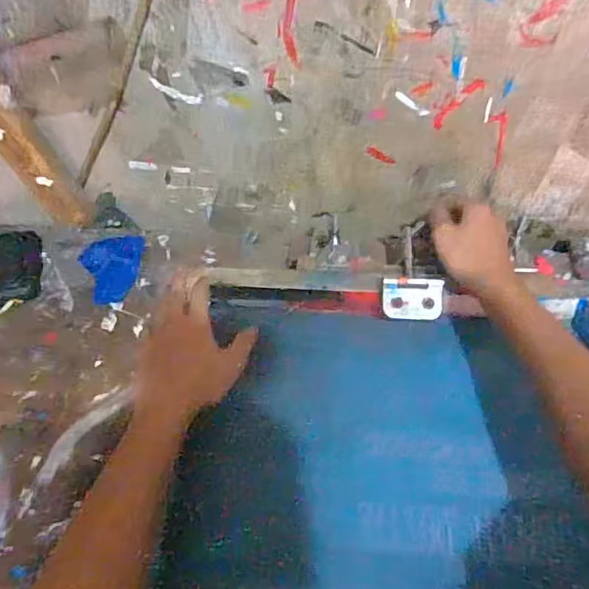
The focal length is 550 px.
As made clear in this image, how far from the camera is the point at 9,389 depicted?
568mm

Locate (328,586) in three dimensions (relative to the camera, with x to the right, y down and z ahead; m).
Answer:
(0.027, 0.235, 0.446)

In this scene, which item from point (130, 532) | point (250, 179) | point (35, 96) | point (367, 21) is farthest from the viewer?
point (250, 179)

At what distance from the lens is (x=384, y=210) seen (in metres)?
0.69

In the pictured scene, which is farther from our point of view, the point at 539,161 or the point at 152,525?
the point at 539,161

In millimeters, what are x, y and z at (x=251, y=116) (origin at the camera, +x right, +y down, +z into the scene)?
(-49, -200, 621)

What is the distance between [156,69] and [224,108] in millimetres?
81

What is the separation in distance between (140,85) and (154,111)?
0.110 ft

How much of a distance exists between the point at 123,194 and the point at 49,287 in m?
0.15

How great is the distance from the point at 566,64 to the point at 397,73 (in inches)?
6.25

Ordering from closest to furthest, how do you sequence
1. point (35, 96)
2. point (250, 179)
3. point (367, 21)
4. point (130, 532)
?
point (130, 532) → point (367, 21) → point (35, 96) → point (250, 179)

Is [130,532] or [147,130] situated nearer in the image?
[130,532]

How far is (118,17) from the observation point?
548 millimetres

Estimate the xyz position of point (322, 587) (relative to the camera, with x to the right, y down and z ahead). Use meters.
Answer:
(0.022, 0.236, 0.445)

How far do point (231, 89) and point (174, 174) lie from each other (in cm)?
14.9

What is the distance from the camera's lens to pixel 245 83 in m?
0.59

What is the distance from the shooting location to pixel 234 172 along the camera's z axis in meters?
0.69

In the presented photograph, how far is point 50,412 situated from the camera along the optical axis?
551 millimetres

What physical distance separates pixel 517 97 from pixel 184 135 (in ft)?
1.21

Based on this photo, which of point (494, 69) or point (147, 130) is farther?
point (147, 130)

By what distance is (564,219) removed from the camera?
669 millimetres

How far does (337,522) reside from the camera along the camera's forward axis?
48.2cm

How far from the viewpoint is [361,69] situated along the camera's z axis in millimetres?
559
